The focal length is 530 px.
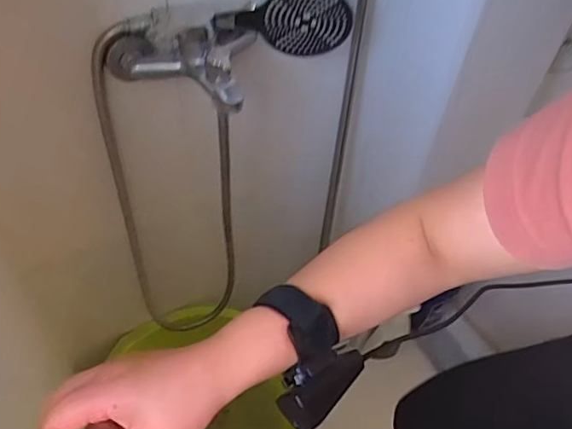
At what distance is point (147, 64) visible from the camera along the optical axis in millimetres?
628

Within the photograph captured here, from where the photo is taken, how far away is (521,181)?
0.314 m

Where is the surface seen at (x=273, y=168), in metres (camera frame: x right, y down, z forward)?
(-0.024, -0.088, 1.006)

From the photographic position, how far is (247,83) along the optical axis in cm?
76.3

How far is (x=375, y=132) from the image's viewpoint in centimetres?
94.0

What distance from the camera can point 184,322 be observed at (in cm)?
111.1

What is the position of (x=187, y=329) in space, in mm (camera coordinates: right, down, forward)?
(-207, 243, 1117)

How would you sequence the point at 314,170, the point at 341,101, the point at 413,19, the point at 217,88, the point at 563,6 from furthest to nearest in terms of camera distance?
the point at 314,170
the point at 341,101
the point at 413,19
the point at 563,6
the point at 217,88

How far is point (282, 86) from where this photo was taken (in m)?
0.785

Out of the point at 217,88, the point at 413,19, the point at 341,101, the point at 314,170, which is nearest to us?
the point at 217,88

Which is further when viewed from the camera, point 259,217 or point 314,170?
point 259,217

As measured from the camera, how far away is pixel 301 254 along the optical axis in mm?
1250

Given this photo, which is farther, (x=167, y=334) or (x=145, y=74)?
(x=167, y=334)

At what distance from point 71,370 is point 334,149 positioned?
0.630 m

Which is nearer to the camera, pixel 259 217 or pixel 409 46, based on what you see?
pixel 409 46

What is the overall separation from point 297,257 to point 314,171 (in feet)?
0.963

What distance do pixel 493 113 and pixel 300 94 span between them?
1.016 feet

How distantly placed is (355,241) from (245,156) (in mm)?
575

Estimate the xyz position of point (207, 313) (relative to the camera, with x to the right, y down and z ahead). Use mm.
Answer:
(-167, 211, 1129)

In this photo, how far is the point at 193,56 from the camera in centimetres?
61.5

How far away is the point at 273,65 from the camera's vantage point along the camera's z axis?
28.60 inches

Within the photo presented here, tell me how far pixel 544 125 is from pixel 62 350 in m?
0.884

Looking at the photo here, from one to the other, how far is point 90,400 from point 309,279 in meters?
0.166
